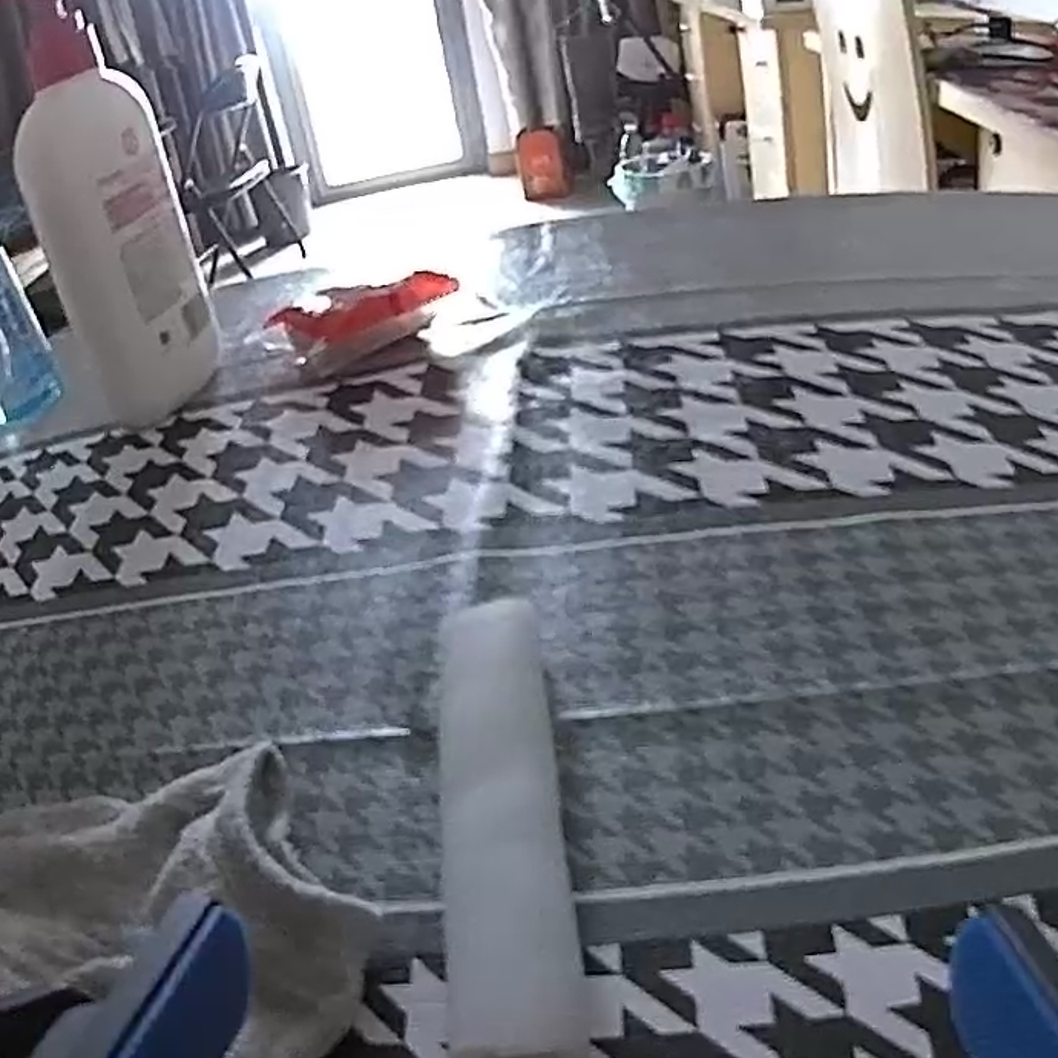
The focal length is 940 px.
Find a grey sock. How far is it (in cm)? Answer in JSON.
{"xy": [135, 880], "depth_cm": 16.4}
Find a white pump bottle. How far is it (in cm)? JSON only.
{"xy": [120, 221], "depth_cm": 29.1}
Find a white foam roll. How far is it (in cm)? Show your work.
Position in the image: (503, 834)
Endpoints: (442, 848), (564, 832)
Span in the image = √((564 − 442)² + (848 − 832)²) = 123 px
True span ≈ 2.2 cm
Depth = focal length × true span / span in the image = 940 × 2.2 / 123 = 16.8 cm
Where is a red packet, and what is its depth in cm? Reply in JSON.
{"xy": [365, 313], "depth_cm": 32.7}
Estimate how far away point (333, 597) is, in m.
0.237
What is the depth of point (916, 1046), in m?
0.132
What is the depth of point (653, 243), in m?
0.406
